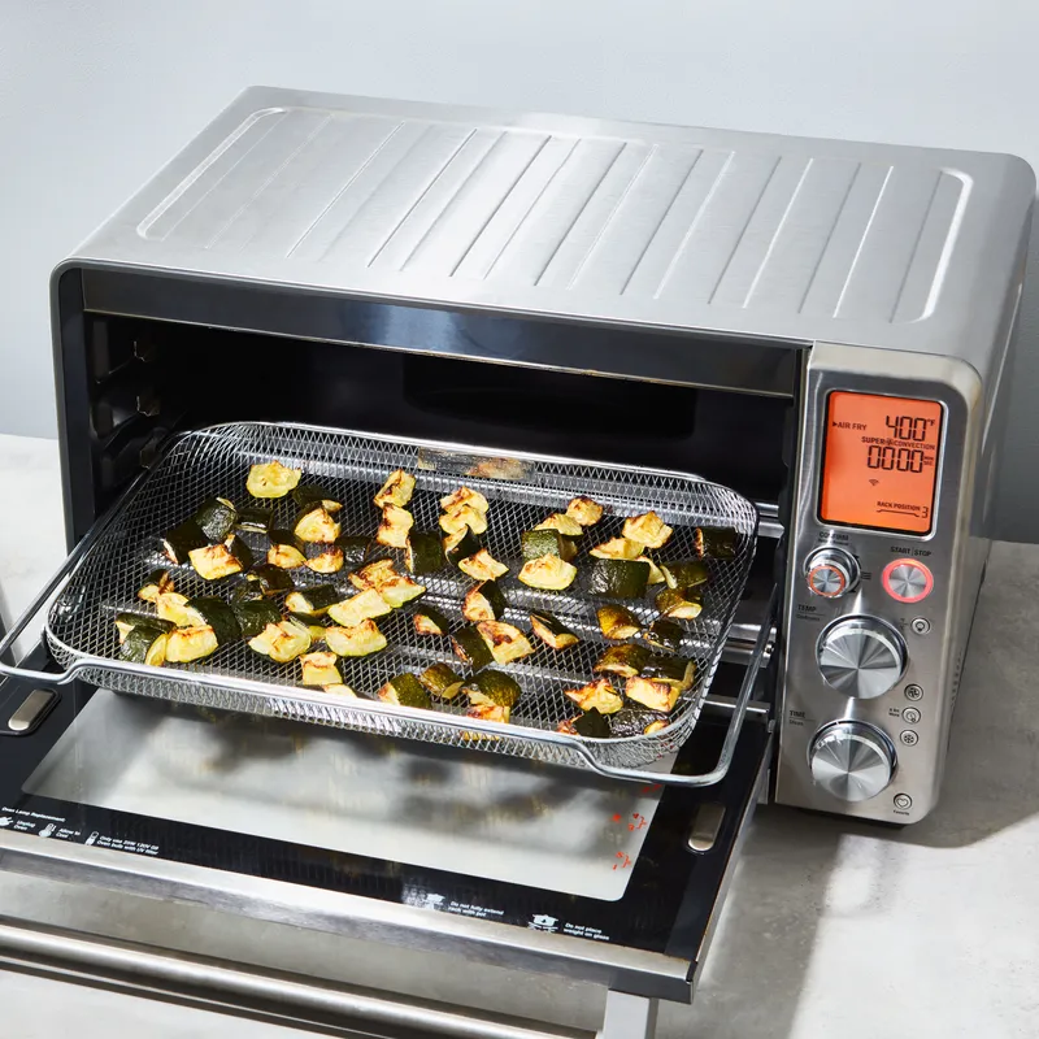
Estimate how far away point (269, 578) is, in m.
1.673
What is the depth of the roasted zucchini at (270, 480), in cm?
174.0
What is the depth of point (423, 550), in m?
1.681
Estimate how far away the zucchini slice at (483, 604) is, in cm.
164.1
